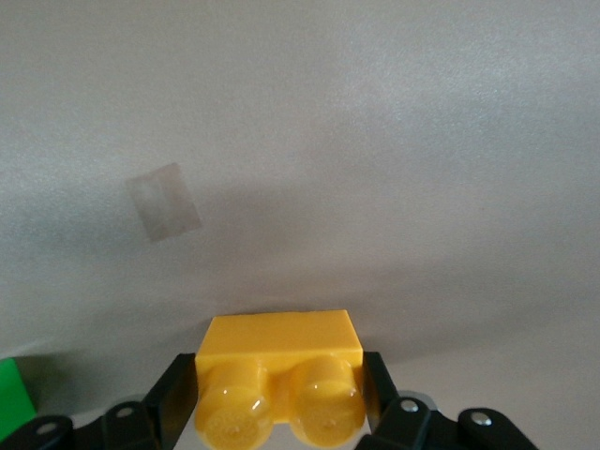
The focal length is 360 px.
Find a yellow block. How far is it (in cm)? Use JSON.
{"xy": [274, 367], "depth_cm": 13.6}
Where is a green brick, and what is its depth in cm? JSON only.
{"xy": [17, 410], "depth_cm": 16.2}
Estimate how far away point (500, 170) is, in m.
0.17
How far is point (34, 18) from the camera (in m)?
0.14
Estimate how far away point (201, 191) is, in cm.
16.0
